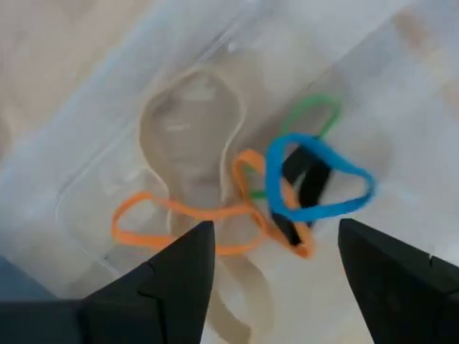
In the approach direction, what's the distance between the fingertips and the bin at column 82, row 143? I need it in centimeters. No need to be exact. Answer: 6 centimeters.
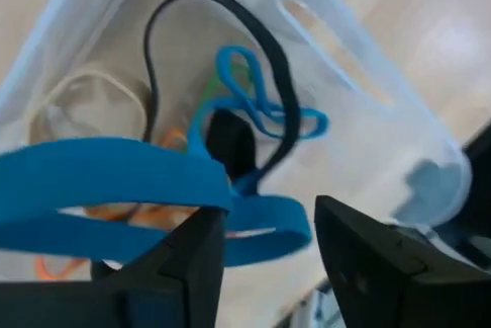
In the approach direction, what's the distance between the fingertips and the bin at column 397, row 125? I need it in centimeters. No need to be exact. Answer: 10 centimeters.
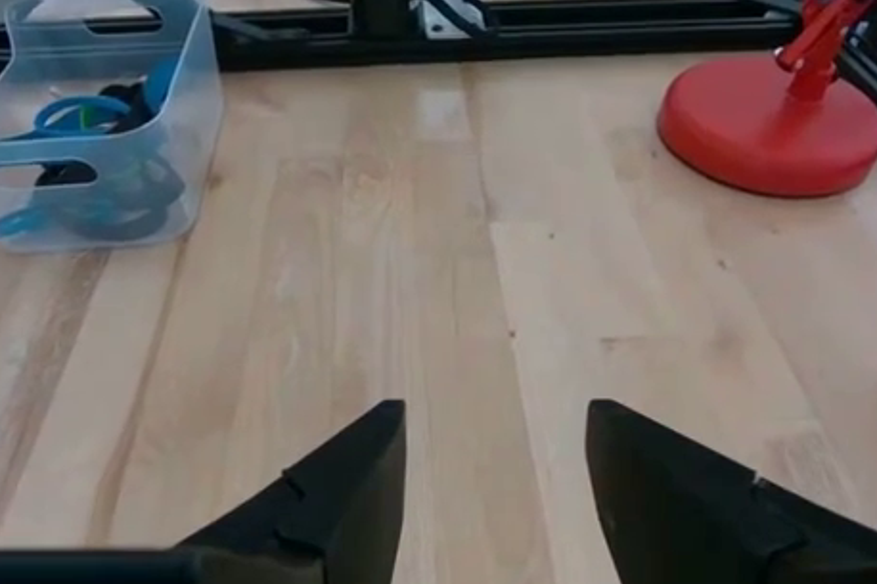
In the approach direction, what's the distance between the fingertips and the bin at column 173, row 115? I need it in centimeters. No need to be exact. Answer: 28 centimeters.
